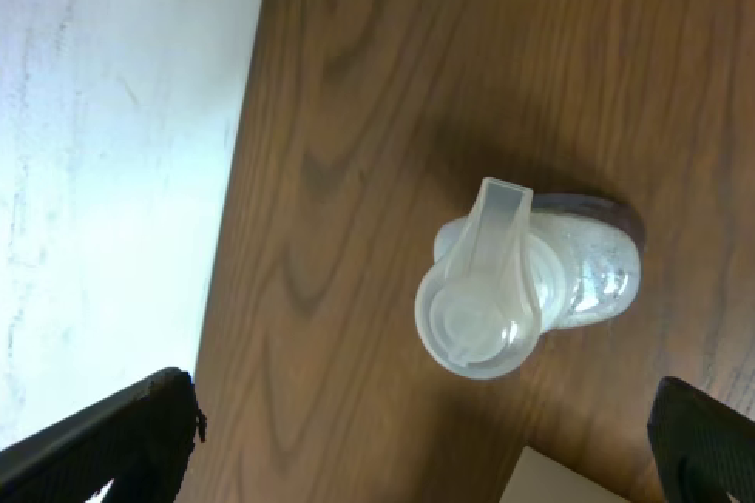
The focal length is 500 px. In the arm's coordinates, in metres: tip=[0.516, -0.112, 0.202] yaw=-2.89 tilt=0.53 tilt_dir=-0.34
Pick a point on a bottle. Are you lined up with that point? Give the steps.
Bottle: pixel (567, 281)
Going straight down, the gripper lands at: (487, 342)
Gap right in the image ≈ 0.012 m
Gap up in the image ≈ 0.008 m
Image right, in the arm's axes = (cos(yaw), sin(yaw)) = (cos(-2.89), sin(-2.89)) = (-0.969, -0.249)
Image up, in the arm's axes = (-sin(yaw), cos(yaw)) = (0.249, -0.969)
Move = gap right × image right + gap up × image up = 0.012 × (-0.969, -0.249) + 0.008 × (0.249, -0.969) = (-0.010, -0.011) m
New position = tip + move = (0.516, -0.112) + (-0.010, -0.011) = (0.506, -0.123) m
Length of the move = √((-0.010)² + (-0.011)²) = 0.015 m
Lined up (within 0.02 m)? 0.015 < 0.02, so yes
